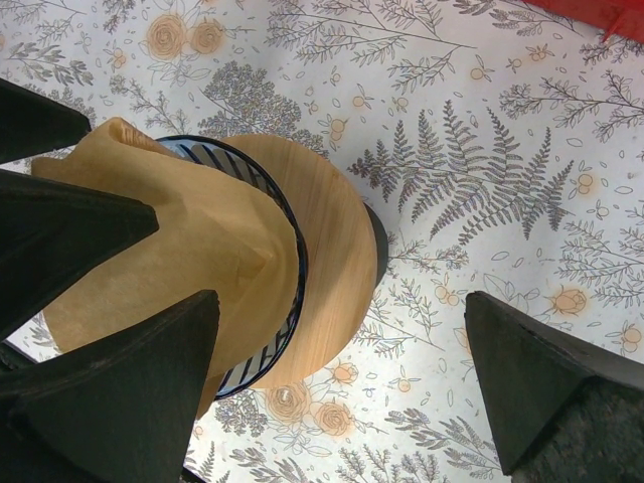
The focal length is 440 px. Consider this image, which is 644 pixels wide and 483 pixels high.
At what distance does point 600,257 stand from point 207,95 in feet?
1.076

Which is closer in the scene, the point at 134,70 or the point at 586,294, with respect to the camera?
the point at 586,294

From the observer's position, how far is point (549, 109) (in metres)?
0.293

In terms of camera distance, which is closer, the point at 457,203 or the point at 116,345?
the point at 116,345

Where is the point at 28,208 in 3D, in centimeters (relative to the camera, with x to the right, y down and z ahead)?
(-8.3, -0.9, 12.6)

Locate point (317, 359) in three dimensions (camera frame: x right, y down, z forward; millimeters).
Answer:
(-2, 53, 196)

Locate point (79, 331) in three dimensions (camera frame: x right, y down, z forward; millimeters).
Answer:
(-85, 32, 156)

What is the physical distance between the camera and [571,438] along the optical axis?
7.7 centimetres

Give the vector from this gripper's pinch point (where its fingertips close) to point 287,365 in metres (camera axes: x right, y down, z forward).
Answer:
(-0.022, 0.037, 0.052)

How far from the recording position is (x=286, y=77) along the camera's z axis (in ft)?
1.156

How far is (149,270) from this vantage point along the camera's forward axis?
0.484 feet

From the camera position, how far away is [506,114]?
302 mm

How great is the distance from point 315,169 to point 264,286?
3.01 inches

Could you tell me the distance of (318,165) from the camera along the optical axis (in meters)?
0.194

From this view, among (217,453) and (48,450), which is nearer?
(48,450)

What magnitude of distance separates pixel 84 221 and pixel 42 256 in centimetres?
1.6

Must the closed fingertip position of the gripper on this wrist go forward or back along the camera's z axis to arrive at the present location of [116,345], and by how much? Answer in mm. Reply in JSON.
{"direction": "back", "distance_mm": 54}

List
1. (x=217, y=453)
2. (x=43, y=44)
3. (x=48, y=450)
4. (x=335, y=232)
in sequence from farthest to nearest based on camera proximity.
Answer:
(x=43, y=44), (x=217, y=453), (x=335, y=232), (x=48, y=450)

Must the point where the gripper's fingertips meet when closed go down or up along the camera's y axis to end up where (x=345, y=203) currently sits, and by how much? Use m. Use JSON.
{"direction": "up", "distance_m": 0.036}

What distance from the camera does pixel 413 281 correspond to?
32.4 centimetres

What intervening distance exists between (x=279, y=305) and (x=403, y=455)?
0.821 feet

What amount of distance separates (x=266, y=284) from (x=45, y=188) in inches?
2.74

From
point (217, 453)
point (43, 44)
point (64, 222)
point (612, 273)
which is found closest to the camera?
point (64, 222)

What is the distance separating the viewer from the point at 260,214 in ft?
0.436

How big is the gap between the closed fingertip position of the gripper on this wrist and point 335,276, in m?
0.044

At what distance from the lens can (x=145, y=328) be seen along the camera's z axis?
10.7 centimetres

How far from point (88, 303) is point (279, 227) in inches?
3.05
